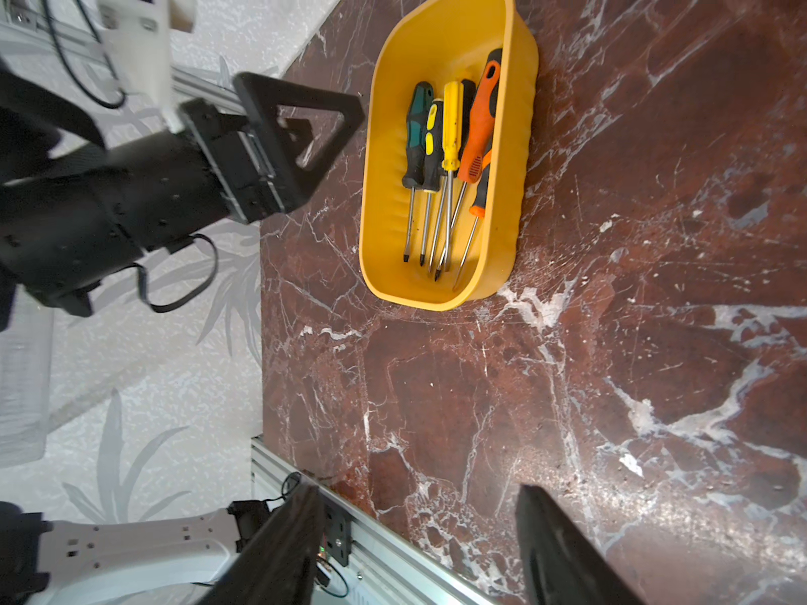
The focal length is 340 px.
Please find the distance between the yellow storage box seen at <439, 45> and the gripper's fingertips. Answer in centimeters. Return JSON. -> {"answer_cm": 37.4}
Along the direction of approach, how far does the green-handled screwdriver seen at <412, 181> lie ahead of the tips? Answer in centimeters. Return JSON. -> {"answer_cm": 32.0}
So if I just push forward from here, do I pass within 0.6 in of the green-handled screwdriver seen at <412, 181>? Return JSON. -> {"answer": false}
